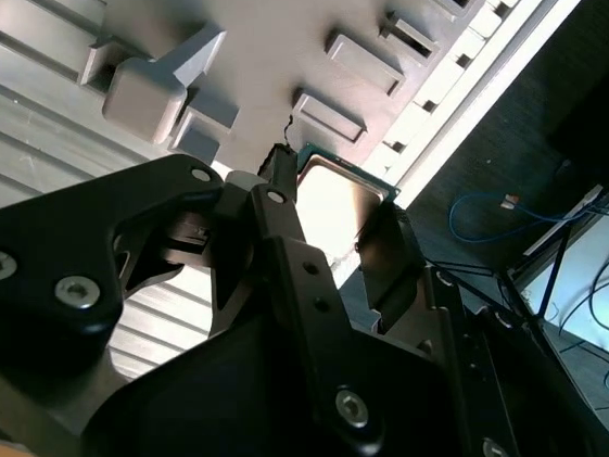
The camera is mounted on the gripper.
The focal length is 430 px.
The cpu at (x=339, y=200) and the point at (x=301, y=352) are 8.4 centimetres apart.
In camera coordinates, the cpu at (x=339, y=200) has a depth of 14.7 centimetres.
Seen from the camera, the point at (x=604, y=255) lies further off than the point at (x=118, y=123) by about 109.6 centimetres.
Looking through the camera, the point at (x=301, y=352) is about 6.9 centimetres away.
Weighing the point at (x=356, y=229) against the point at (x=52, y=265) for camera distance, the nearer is the point at (x=52, y=265).
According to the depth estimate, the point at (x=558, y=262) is 118.8 centimetres from the camera.
